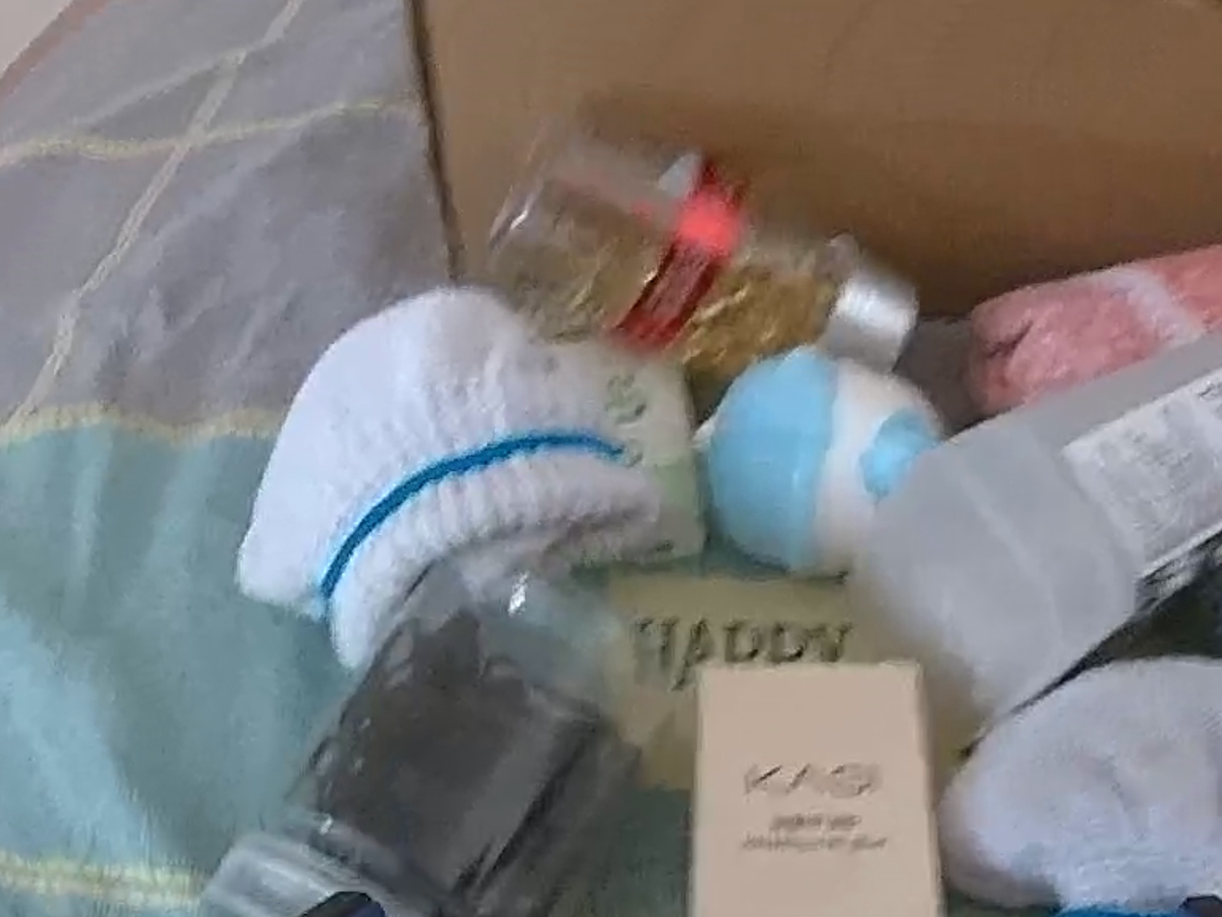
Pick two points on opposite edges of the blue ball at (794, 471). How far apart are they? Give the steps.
Actual size ~ 4.5 cm
Opposite edges: (739, 551), (868, 366)
Apparent size = sqrt((868 - 739)**2 + (551 - 366)**2) = 226 px
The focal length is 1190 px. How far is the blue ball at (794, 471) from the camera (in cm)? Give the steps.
Depth = focal length * actual size / apparent size = 1190 * 4.5 / 226 = 23.7 cm
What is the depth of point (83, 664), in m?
0.229
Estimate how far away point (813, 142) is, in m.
0.256
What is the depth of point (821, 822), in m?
0.195
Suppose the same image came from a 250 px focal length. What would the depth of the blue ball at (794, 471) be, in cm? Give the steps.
Depth = focal length * actual size / apparent size = 250 * 4.5 / 226 = 5.0 cm
